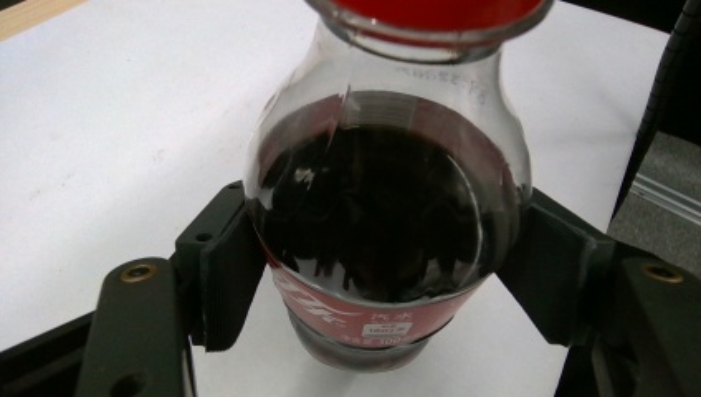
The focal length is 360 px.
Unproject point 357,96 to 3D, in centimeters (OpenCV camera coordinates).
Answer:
(0.1, -1.8, 6.2)

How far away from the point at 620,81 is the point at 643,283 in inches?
13.00

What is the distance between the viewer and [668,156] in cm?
98.3

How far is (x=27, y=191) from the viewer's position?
23.2cm

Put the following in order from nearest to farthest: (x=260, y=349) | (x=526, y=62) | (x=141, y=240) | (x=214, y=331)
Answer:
(x=214, y=331) < (x=260, y=349) < (x=141, y=240) < (x=526, y=62)

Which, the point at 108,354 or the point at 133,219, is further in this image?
the point at 133,219

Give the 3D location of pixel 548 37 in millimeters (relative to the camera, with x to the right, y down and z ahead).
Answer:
(190, -156, 343)

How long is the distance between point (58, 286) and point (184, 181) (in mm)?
90

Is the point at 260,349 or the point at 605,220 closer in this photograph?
the point at 260,349

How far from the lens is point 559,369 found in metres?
0.18

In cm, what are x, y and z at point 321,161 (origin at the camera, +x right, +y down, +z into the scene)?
(-0.5, -0.7, 6.7)

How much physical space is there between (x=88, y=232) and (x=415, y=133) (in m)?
0.23

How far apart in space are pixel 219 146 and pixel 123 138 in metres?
0.07

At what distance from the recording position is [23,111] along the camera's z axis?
0.27 meters

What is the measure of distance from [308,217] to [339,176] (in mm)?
11

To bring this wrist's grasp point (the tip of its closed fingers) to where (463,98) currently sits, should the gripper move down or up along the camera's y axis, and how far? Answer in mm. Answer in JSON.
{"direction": "up", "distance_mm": 25}

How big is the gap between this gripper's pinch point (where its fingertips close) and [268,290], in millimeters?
113

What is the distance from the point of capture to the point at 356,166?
0.07m

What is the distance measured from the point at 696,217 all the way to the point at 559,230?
44.99 inches

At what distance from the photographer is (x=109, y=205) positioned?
228 millimetres

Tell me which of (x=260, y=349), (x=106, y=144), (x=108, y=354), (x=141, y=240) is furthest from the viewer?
(x=106, y=144)

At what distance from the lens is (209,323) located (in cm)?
7.1

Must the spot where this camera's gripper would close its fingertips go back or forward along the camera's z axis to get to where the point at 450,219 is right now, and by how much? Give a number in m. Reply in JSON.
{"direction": "back", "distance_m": 0.048}

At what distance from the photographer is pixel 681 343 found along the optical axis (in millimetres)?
48

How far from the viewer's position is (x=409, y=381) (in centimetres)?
17.8

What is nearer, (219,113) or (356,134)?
(356,134)

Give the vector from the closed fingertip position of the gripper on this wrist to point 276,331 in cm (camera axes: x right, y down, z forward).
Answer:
(-4.9, 6.3, 7.6)
